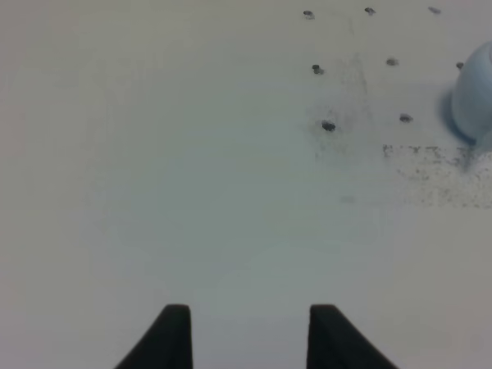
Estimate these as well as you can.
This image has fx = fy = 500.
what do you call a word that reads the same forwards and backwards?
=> a palindrome
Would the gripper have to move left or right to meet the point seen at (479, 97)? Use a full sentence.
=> To reach the point seen at (479, 97), the hand has to go right.
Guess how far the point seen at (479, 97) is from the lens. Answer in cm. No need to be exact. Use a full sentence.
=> The distance from the camera to the point seen at (479, 97) comes out to 39 centimetres.
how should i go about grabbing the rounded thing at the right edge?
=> move right to see it fully, then grip gently
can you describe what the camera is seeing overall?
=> it's a mostly bare, pale surface with a group of small dark spots and some speckled, worn-looking marks toward the upper right. a rounded light blue-grey object is partly cut off at the right edge. two dark gripper fingers poke in from the bottom.
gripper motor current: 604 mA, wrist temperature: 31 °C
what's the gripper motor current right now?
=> the gripper motor current is 604 mA.
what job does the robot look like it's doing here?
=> not clear, the gripper isn't holding anything visible
